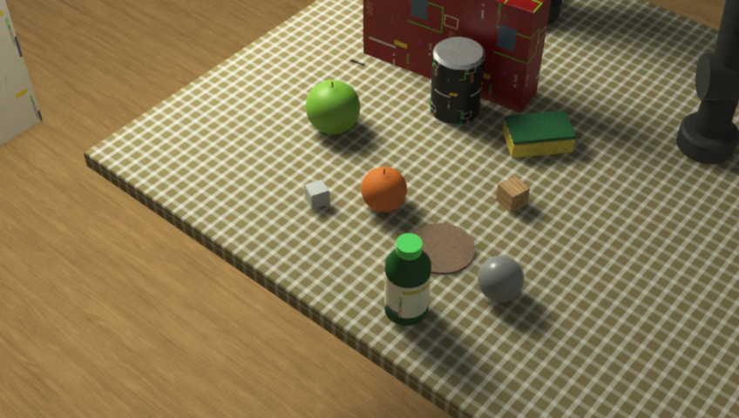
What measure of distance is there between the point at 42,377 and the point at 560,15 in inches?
49.48

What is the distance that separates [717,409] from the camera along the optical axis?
110.2cm

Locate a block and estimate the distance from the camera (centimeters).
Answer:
[317, 194], 130.4 centimeters

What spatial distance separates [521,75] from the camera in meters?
1.412

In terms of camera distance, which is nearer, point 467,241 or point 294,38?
point 467,241

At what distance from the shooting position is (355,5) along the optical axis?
65.14 inches

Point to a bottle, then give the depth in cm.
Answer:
[407,281], 112.5 cm

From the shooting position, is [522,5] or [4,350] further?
[4,350]

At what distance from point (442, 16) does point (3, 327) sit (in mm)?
1244

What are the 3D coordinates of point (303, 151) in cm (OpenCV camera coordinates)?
(-9.4, -8.1, 140.0)

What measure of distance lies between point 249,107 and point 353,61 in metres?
0.189

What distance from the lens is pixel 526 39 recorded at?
4.483 feet

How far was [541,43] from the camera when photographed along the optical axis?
141.4cm

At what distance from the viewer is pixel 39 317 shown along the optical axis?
212.6cm

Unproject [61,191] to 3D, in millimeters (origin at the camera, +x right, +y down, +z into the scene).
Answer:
(-753, -44, 2397)

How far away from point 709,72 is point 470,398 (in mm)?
545

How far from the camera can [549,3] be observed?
1.372m

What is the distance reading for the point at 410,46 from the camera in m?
1.496

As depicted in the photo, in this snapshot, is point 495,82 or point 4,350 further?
point 4,350
